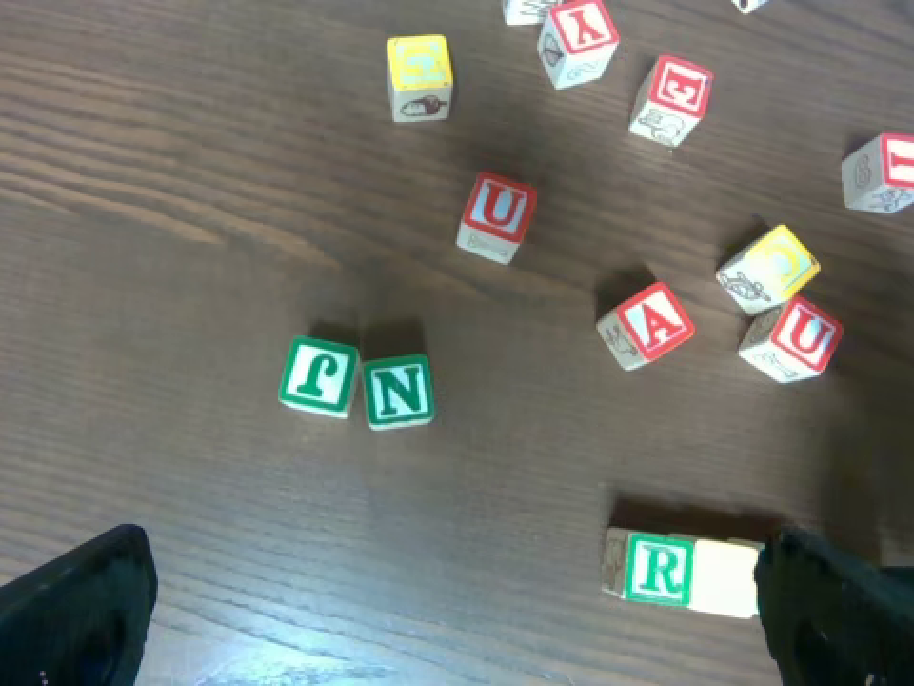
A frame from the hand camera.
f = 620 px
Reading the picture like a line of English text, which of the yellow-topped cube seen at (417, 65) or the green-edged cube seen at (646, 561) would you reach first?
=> the yellow-topped cube
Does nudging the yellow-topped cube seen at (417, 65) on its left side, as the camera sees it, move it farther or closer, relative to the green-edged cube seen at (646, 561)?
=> closer
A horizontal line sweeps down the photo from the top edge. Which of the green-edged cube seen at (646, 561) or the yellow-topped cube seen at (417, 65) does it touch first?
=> the yellow-topped cube
